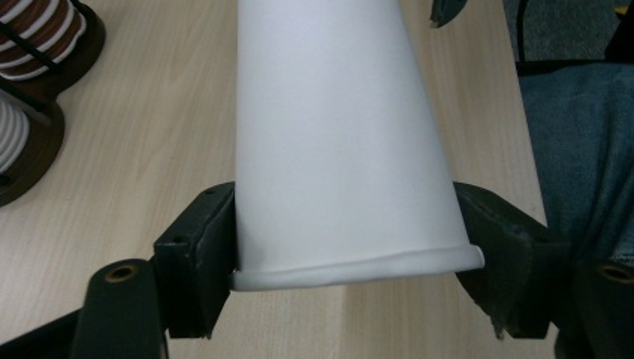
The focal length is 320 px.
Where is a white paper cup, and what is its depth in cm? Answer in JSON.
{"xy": [349, 210], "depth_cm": 6.5}
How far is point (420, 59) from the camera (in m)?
0.228
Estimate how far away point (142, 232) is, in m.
0.213
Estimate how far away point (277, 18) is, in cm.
8.2
